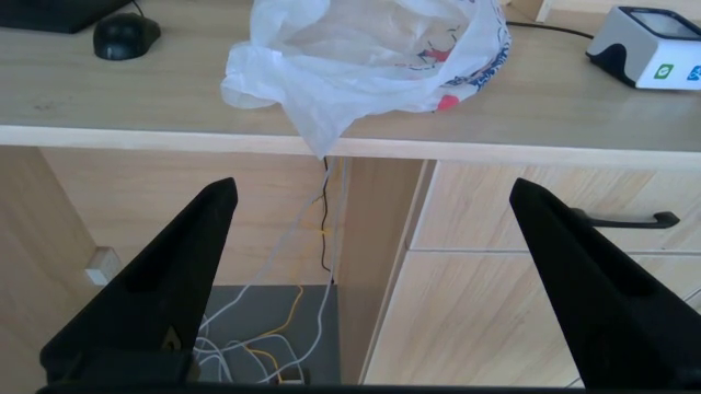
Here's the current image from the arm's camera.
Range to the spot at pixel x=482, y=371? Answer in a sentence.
The spot at pixel x=482, y=371 has a depth from the camera of 0.609 m.

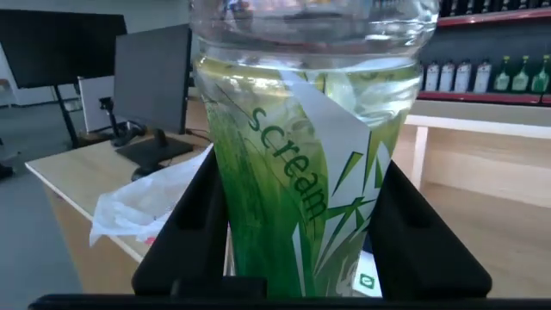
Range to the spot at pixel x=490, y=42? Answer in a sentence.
The spot at pixel x=490, y=42 has a depth from the camera of 1.547 m.

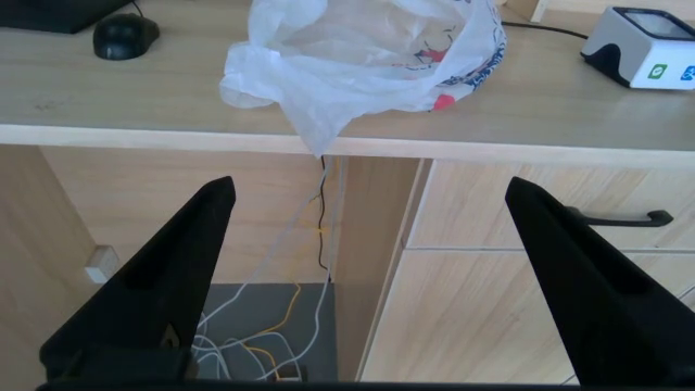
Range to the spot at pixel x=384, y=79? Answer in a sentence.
The spot at pixel x=384, y=79 has a depth from the camera of 0.256 m.

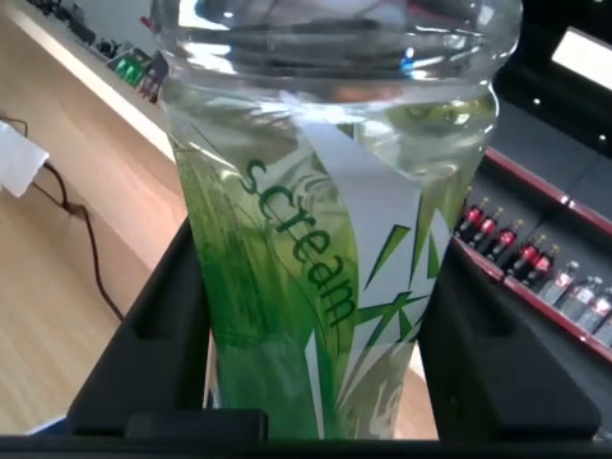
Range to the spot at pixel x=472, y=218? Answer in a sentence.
The spot at pixel x=472, y=218 has a depth from the camera of 1.805 m.

